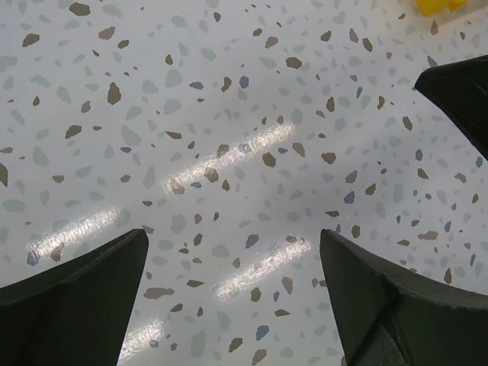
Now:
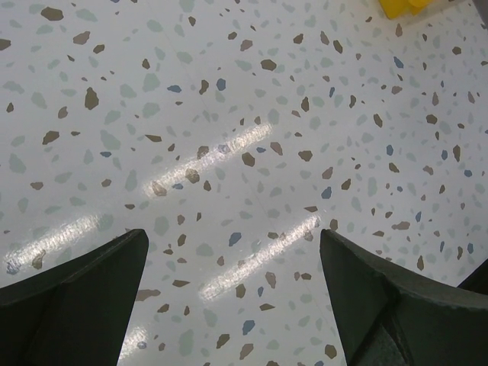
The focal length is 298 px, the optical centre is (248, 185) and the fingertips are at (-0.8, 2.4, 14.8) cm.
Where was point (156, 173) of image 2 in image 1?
[175, 170]
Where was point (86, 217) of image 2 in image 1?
[104, 212]
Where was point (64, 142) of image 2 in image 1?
[86, 137]
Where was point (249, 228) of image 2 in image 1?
[267, 230]
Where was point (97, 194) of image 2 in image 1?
[116, 189]
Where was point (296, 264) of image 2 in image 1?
[315, 271]
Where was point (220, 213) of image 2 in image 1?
[238, 214]
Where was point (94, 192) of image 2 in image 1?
[113, 187]
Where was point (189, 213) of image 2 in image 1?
[207, 212]
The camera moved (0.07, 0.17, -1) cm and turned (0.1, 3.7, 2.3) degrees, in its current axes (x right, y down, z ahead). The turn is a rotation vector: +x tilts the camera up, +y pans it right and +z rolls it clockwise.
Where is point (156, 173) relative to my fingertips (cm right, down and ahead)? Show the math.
In image 1: (175, 170)
Lens distortion: small
Without the rotation = (175, 170) rotated by (-0.1, -3.7, -2.3) degrees = (154, 174)
Disparity in x = 154 - 156 = -2 px, too small to triangulate
Estimated depth ≈ 33.5 cm
Right of the camera = (x - centre x) * depth / focal length = (156 - 248) * 33.5 / 298 = -10.3 cm
Down from the camera = (y - centre y) * depth / focal length = (173 - 185) * 33.5 / 298 = -1.3 cm
From the fingertips = (right, down, depth) - fingertips = (-10.3, -1.3, 33.5) - (-0.8, 2.4, 14.8) = (-9.5, -3.7, 18.7) cm
Is that point where the fingertips would close? no
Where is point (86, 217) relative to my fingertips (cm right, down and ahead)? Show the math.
In image 1: (104, 212)
Lens distortion: small
Without the rotation = (104, 212) rotated by (-0.1, -3.7, -2.3) degrees = (81, 220)
Disparity in x = 81 - 86 = -5 px, too small to triangulate
Estimated depth ≈ 31.1 cm
Right of the camera ≈ -17.1 cm
Down from the camera ≈ 3.4 cm
From the fingertips = (right, down, depth) - fingertips = (-17.1, 3.4, 31.1) - (-0.8, 2.4, 14.8) = (-16.3, 1.0, 16.3) cm
Is that point where the fingertips would close? no
